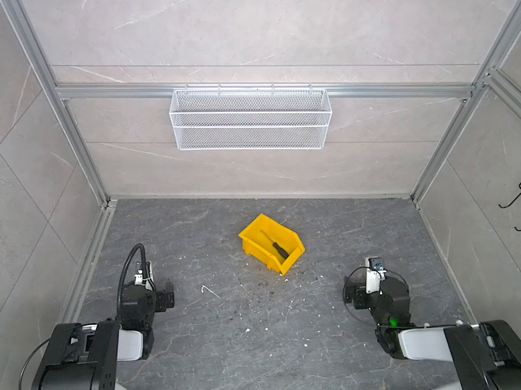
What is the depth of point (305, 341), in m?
0.89
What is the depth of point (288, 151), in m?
1.13
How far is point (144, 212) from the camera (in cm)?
119.4
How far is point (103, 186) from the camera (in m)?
1.22
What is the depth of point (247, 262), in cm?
105.0
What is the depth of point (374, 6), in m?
0.79
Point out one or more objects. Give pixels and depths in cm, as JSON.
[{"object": "white wire mesh basket", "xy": [191, 111], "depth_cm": 94.2}]
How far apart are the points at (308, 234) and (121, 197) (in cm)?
72.1
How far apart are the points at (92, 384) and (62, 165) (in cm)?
81.2
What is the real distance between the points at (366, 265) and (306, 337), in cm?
25.5
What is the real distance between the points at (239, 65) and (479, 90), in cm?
67.7
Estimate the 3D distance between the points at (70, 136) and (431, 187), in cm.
125.5
